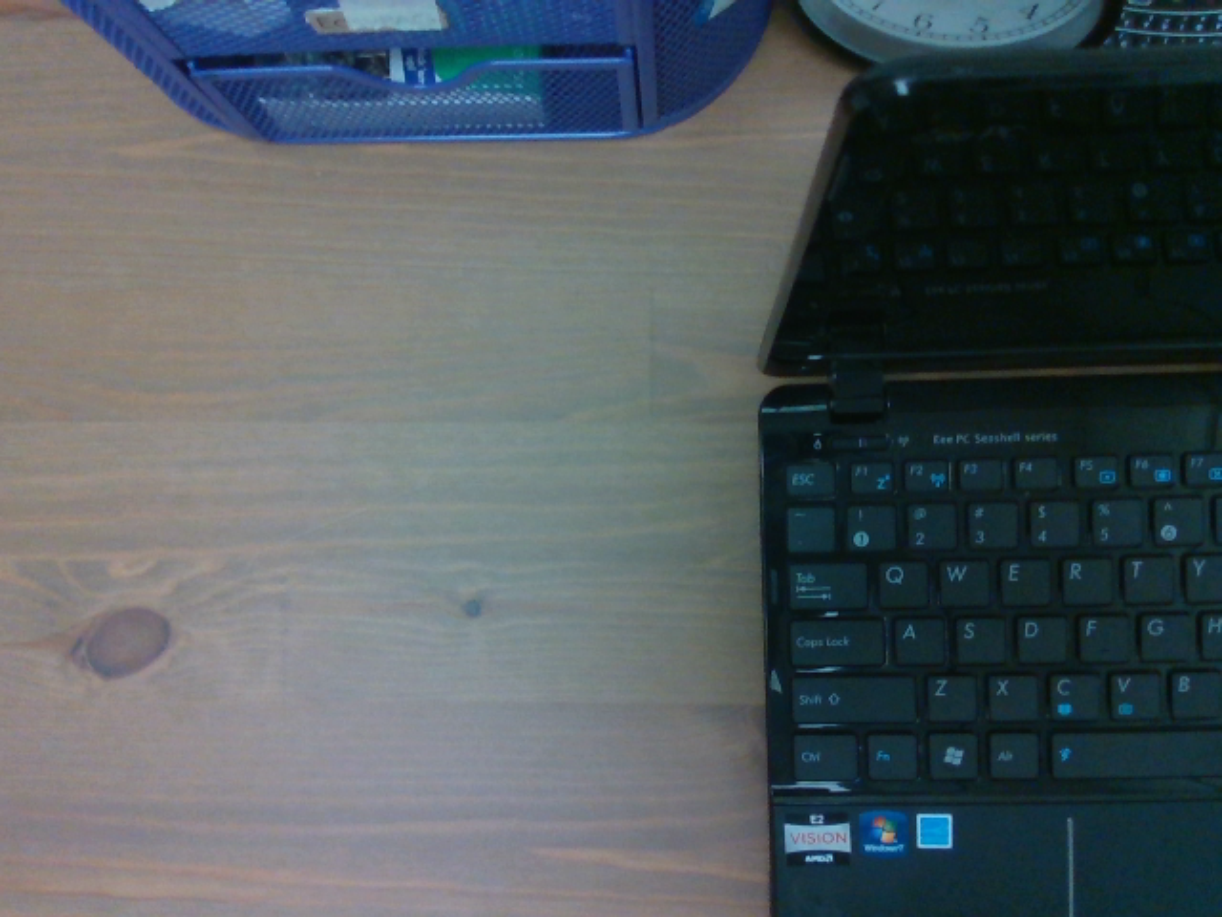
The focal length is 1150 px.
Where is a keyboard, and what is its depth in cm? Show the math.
Position in the image: (991, 631)
Edge pixels: (990, 381), (1000, 790)
Span in the image = √((1000 - 990)² + (790 - 381)²) = 409 px
Physical span ≈ 11.5 cm
Distance from the camera = focal length × physical span / span in the image = 1150 × 11.5 / 409 = 32.3 cm
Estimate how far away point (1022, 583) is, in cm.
32.8
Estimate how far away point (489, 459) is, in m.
0.378
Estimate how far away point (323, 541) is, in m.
0.378
